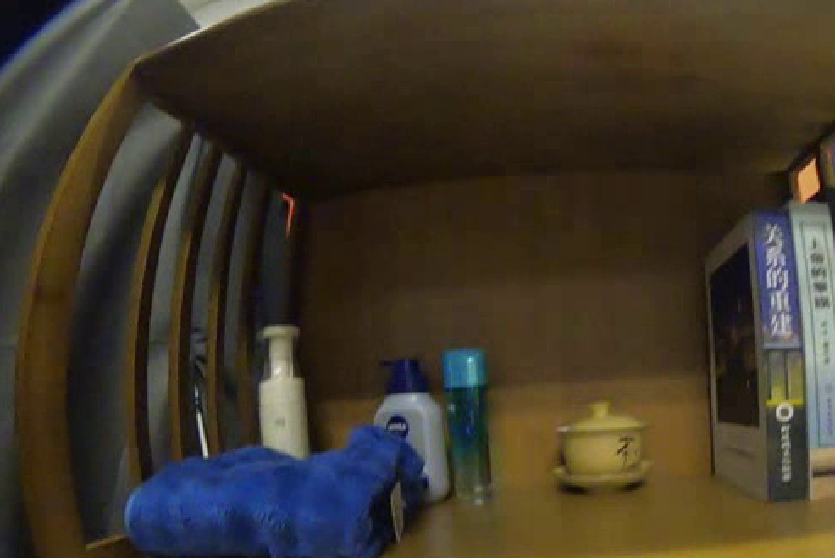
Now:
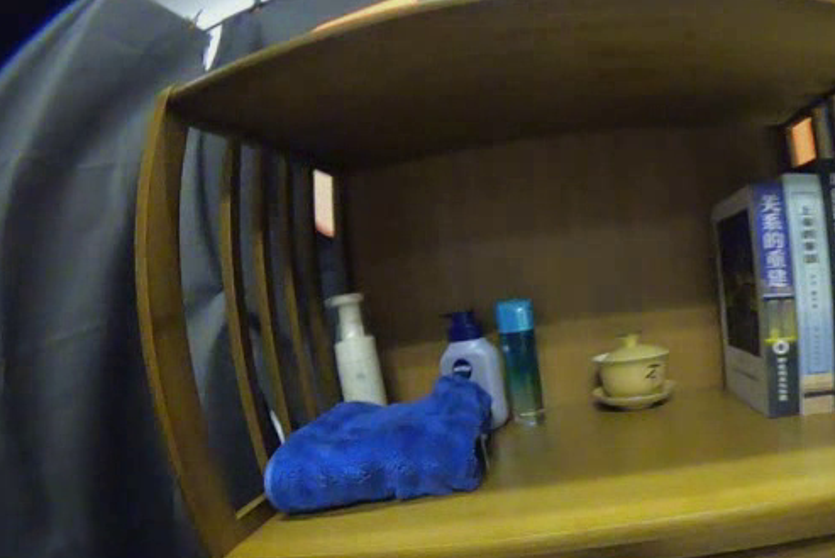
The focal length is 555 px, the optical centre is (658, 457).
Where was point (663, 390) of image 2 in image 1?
[637, 471]
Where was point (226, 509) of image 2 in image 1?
[74, 537]
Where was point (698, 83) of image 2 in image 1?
[695, 107]
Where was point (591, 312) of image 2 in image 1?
[560, 377]
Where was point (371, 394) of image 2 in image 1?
[290, 443]
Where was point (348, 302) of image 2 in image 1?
[280, 335]
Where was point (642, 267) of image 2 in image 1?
[622, 325]
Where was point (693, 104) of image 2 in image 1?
[689, 138]
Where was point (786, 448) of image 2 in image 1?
[790, 534]
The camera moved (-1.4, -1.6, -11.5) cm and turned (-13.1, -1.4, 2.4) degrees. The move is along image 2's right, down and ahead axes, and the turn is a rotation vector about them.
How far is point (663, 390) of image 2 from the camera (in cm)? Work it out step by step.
Match in image 1: (637, 471)
Lens distortion: too large to triangulate
Estimated depth ≈ 59.4 cm
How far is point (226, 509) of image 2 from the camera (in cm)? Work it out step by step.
Match in image 1: (74, 537)
Lens distortion: too large to triangulate
Estimated depth ≈ 30.2 cm
